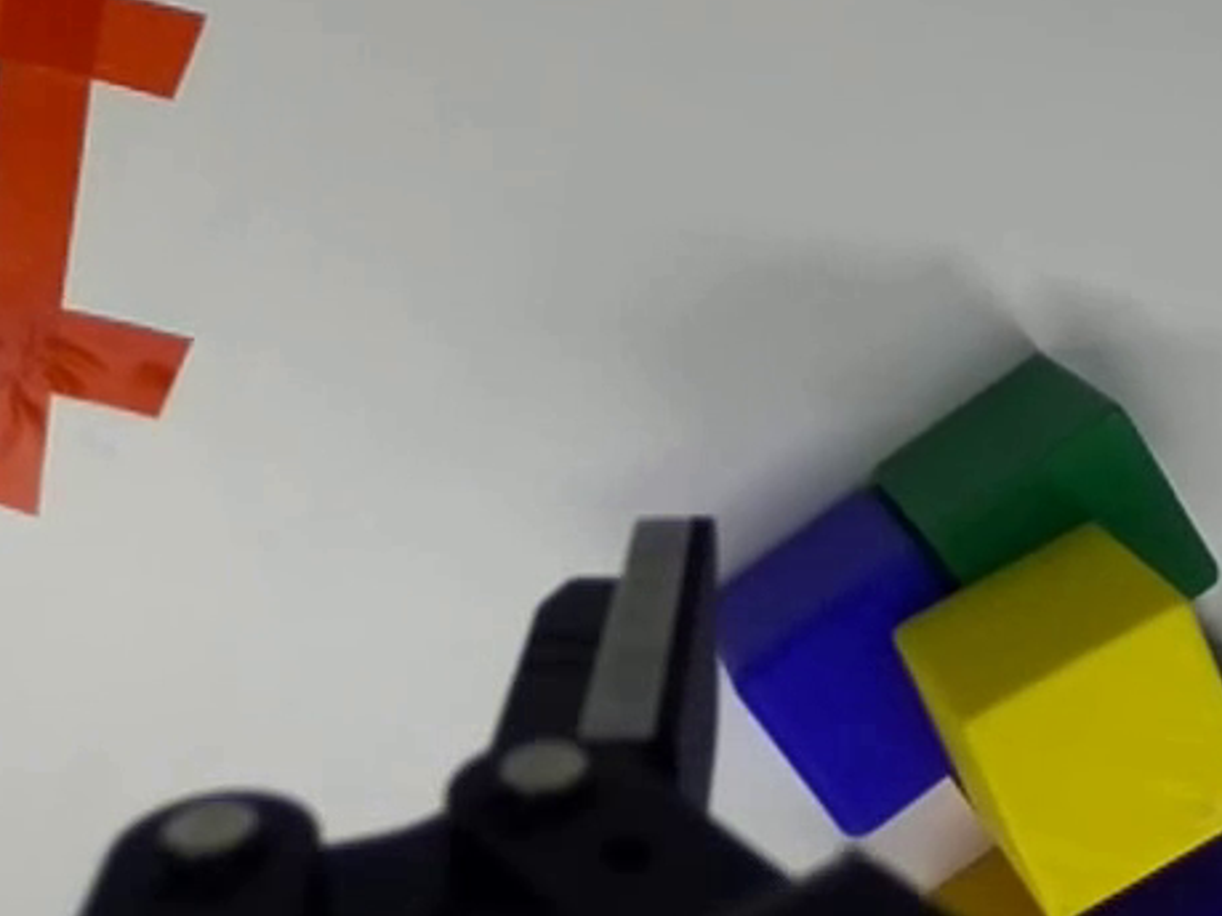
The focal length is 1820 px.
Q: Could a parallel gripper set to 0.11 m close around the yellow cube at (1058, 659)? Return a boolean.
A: true
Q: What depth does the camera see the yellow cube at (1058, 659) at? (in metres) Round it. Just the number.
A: 0.34
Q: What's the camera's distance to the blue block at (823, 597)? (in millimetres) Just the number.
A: 380
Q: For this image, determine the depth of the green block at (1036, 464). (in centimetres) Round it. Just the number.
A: 38
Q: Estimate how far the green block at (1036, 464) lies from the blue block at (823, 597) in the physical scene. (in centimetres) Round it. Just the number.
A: 5
